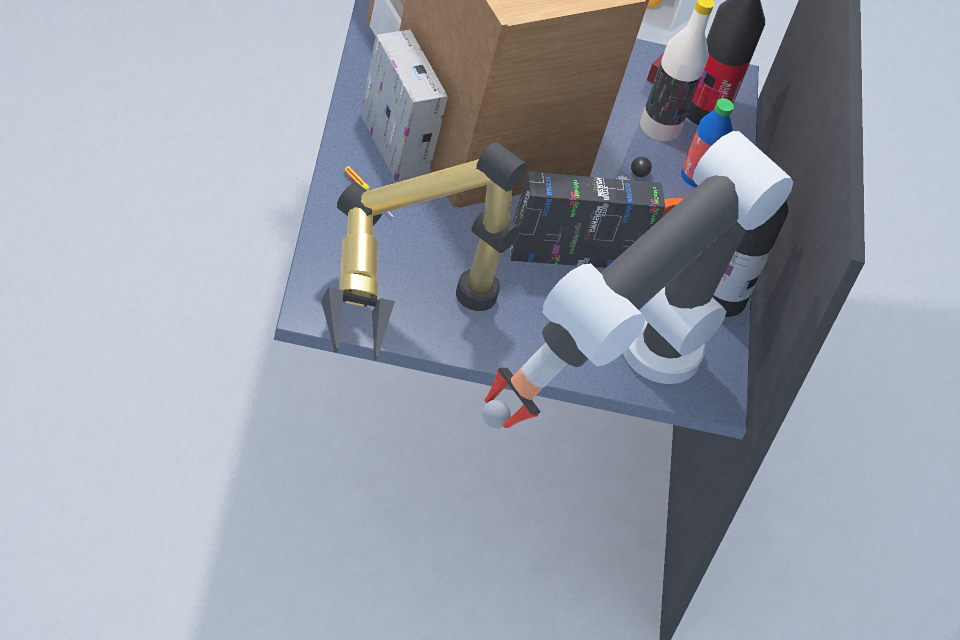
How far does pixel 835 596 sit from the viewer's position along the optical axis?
3801 millimetres

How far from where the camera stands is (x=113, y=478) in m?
3.66

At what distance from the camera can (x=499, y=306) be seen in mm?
3251

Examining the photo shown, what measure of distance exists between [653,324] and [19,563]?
48.11 inches

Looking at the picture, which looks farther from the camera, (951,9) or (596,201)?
(951,9)

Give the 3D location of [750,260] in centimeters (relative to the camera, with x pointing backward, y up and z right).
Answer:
(-322.3, 9.7, 44.0)

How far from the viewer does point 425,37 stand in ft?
10.90

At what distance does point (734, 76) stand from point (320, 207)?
789mm

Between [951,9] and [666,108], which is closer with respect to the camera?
[666,108]

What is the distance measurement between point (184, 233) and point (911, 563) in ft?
5.26

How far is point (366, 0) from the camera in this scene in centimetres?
366.6

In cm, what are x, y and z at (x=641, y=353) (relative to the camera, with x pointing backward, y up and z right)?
(-319.9, -5.4, 26.0)

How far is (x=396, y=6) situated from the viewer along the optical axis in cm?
357.6

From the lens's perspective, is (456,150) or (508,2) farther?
(456,150)

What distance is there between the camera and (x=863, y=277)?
4363 mm

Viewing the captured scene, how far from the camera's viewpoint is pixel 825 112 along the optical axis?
10.583ft

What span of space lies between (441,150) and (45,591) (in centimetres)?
104.2
